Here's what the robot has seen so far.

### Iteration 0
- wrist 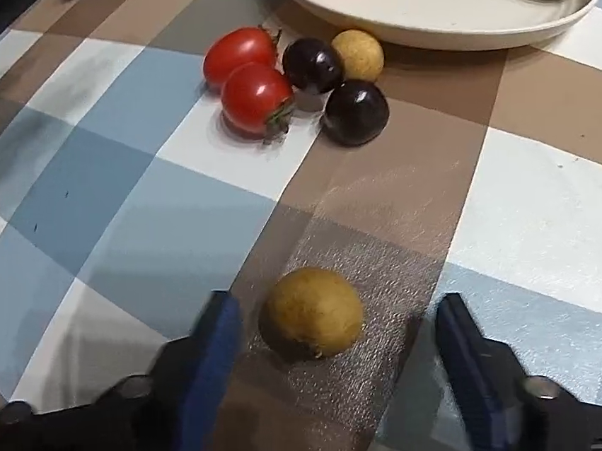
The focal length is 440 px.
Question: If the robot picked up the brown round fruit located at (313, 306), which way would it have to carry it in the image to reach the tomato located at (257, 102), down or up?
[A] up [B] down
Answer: [A]


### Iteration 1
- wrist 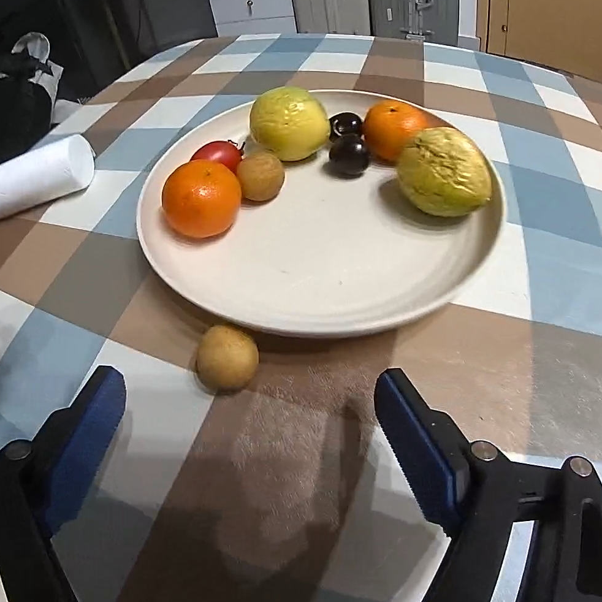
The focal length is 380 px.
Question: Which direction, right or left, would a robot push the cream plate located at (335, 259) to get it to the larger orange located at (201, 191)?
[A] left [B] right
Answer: [A]

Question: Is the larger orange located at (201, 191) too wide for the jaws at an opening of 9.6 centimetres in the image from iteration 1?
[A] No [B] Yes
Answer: [A]

